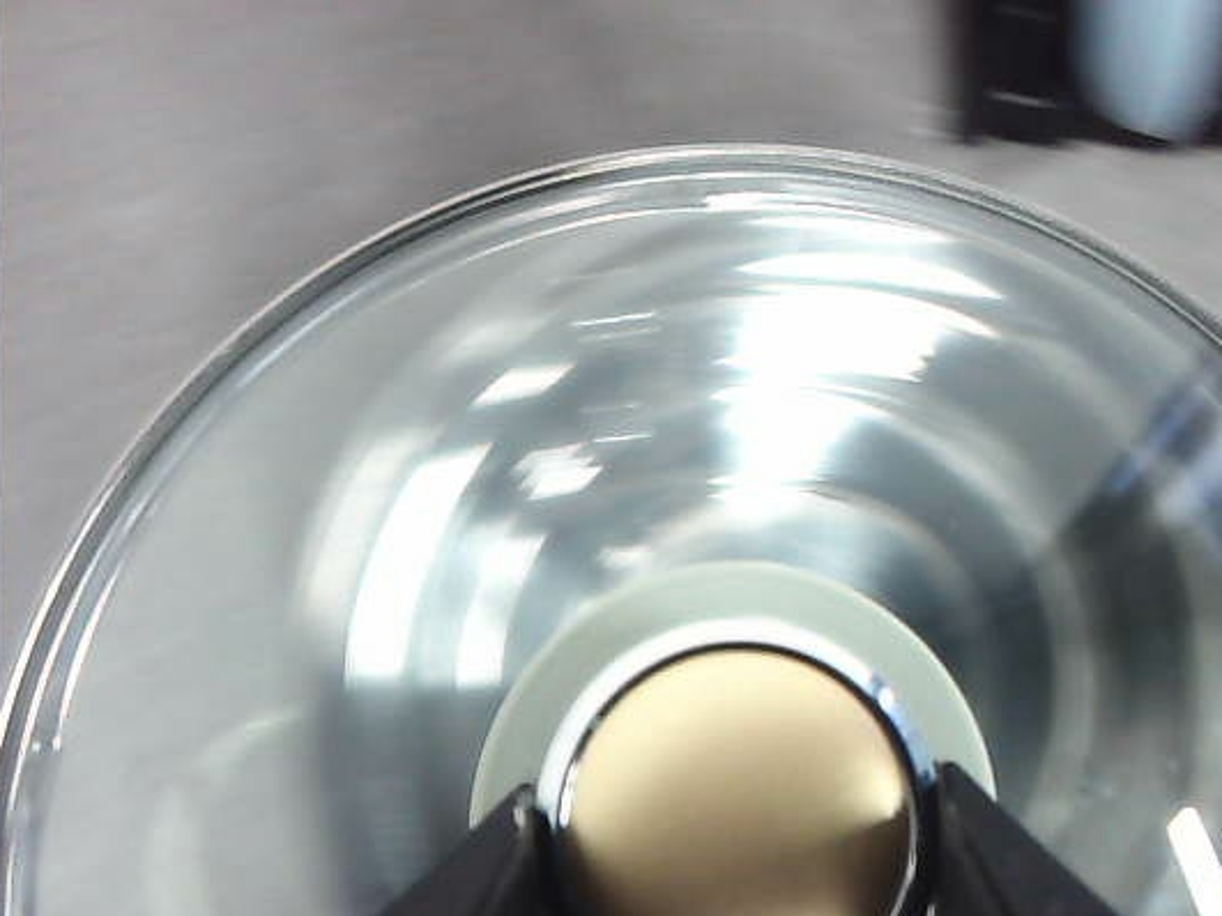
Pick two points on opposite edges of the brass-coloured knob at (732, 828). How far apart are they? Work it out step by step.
Real size ≈ 3.8 cm
Endpoints: (568, 806), (913, 854)
Size in the image = √((913 - 568)² + (854 - 806)²) = 348 px
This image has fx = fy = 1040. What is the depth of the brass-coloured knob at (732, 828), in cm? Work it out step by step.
Depth = focal length × real size / size in the image = 1040 × 3.8 / 348 = 11.4 cm
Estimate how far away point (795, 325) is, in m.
0.211
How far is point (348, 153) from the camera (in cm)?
40.1
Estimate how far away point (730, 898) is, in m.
0.114
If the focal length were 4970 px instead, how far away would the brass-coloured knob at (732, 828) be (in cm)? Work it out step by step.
Depth = focal length × real size / size in the image = 4970 × 3.8 / 348 = 54.3 cm
